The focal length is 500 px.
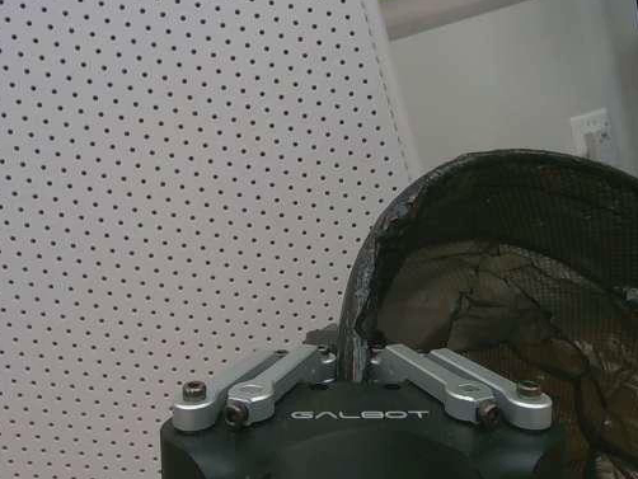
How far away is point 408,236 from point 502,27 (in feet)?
3.058

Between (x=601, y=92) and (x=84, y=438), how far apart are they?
3.619ft

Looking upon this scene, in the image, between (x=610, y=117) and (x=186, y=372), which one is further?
(x=610, y=117)

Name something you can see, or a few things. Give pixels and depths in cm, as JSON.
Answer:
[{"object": "trash bin", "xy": [545, 282], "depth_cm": 27.7}]

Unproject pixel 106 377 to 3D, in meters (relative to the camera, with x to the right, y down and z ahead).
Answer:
(-0.215, 0.140, 0.506)

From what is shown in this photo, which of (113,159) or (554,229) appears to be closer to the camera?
(554,229)

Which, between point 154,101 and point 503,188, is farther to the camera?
point 154,101

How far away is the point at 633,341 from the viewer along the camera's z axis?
26.4cm

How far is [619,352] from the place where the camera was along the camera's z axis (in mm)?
265

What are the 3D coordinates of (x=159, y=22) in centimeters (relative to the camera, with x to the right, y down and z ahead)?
(-14.9, -20.2, 45.8)

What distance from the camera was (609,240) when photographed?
0.264 meters

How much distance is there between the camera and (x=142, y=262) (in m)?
0.491

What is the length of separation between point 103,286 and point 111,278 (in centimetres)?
1.1

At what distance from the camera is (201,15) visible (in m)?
0.461

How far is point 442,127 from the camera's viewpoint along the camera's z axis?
3.340ft

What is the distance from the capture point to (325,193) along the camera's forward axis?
50.3 centimetres

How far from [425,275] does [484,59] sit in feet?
2.864

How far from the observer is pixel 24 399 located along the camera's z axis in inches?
19.68
